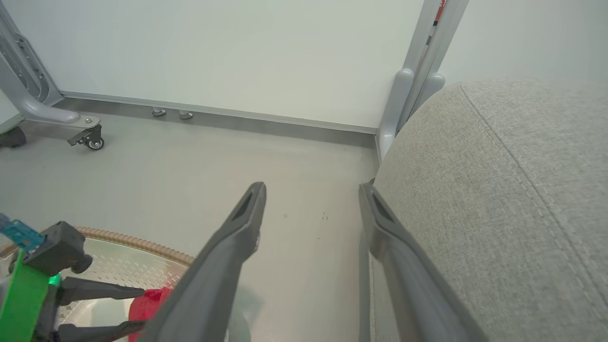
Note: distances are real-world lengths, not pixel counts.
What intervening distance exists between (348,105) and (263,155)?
246mm

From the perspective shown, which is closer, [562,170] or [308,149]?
[562,170]

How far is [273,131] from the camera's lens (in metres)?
0.68

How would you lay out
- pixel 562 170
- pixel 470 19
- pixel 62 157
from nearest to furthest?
pixel 562 170
pixel 470 19
pixel 62 157

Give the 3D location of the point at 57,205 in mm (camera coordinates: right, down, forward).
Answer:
(-508, 73, 455)

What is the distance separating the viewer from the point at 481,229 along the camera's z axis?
13.9cm

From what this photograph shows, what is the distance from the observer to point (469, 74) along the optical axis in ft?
1.55

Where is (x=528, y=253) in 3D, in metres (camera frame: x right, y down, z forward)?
(0.114, 0.043, 0.114)

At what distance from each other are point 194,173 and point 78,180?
25.6cm

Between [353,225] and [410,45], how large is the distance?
0.38 metres

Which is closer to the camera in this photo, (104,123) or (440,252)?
(440,252)

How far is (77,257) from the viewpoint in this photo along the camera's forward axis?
0.21 meters

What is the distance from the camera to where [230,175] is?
0.55 metres

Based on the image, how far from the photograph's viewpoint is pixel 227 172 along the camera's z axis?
551 millimetres

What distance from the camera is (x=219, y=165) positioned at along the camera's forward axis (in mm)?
566

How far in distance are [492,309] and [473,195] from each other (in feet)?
0.23

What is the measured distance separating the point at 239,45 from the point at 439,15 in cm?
39.8

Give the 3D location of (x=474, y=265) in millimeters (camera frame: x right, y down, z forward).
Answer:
(99, 56, 133)

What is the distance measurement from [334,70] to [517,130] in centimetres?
40.5

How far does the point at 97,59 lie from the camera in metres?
0.55

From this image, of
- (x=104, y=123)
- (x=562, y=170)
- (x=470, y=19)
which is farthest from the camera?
(x=104, y=123)

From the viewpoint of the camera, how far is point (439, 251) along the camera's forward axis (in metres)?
0.16

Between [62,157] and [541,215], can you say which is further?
[62,157]
